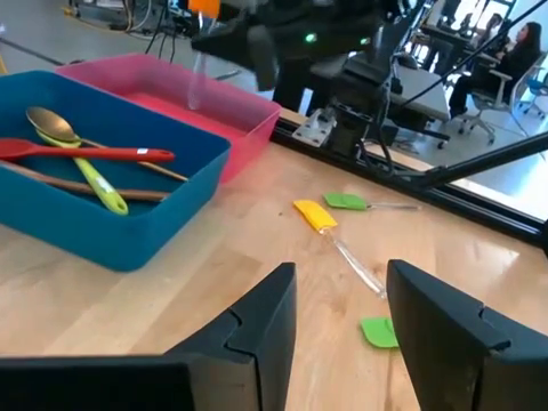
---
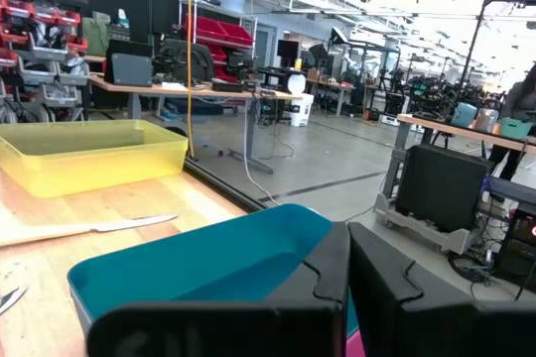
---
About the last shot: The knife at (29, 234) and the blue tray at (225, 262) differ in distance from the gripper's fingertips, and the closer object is the blue tray.
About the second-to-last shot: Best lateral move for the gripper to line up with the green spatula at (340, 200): right.
